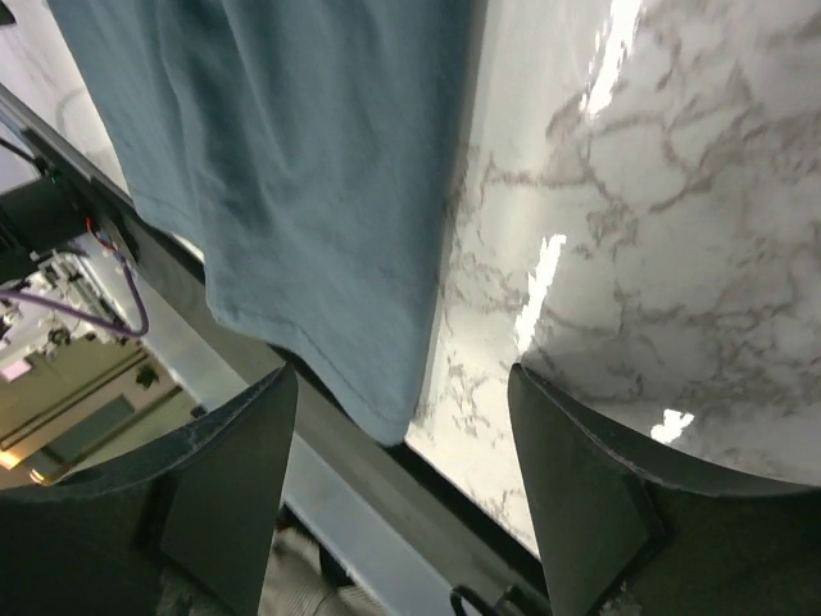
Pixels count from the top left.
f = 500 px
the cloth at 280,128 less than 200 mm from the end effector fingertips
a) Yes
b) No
a)

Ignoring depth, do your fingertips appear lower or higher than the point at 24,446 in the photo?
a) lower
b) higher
b)

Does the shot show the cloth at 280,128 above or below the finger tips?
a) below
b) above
b)

